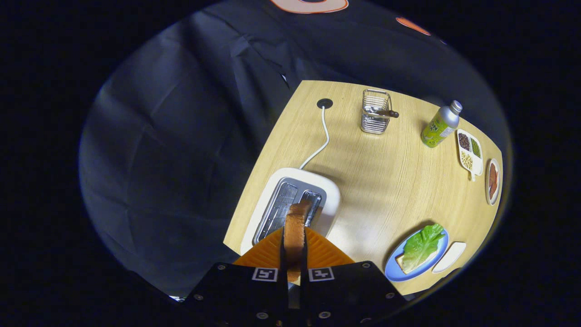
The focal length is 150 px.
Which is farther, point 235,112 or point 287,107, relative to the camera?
point 235,112

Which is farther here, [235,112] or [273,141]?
[235,112]

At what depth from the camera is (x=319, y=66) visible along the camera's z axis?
0.589 m

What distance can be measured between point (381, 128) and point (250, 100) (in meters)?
0.653

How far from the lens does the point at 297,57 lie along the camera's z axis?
58.6 centimetres

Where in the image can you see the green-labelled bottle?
(440,125)

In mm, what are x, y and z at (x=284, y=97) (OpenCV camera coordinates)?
(-61, -509, 818)

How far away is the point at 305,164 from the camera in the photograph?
1.381 ft

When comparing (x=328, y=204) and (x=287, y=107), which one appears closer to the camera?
(x=328, y=204)

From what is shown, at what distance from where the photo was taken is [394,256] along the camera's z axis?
24.3cm

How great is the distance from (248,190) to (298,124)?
303 millimetres

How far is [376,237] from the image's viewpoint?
290 millimetres

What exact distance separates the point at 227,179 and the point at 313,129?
491mm

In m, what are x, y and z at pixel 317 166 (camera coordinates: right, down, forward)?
(0.066, -0.010, 0.408)

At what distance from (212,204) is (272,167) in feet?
1.295

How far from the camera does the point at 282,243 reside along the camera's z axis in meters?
0.110

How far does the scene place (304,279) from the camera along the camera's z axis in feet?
0.205

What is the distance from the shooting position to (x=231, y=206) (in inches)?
27.96
